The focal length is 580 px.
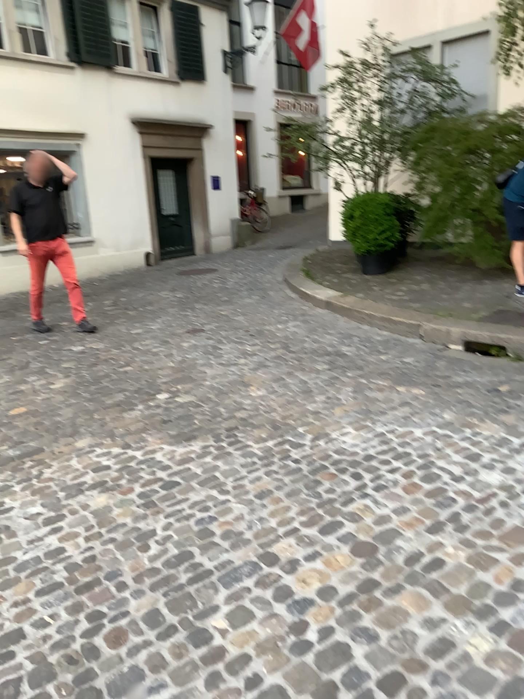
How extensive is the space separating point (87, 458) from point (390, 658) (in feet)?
6.71

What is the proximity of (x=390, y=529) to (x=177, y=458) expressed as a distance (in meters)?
1.28

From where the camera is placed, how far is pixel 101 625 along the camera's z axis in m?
2.04

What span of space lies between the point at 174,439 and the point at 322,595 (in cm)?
158

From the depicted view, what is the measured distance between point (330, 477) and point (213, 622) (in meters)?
1.06

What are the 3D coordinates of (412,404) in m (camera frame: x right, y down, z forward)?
(0.95, 0.36, 3.70)

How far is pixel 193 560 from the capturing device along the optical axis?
235 cm

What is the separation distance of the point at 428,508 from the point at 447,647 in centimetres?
78

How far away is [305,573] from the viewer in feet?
7.26

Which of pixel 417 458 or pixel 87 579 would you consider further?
pixel 417 458

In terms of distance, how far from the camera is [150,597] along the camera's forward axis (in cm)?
215

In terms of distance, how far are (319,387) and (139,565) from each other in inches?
81.6

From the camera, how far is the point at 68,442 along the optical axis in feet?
11.5

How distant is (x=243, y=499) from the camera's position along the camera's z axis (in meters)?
2.76

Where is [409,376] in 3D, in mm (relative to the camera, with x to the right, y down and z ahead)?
(1060, 213, 4219)

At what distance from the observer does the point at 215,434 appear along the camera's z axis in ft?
11.4

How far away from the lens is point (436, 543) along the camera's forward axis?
232 centimetres

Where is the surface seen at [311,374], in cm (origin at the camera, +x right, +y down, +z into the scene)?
(36, 20, 441)

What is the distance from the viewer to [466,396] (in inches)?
148
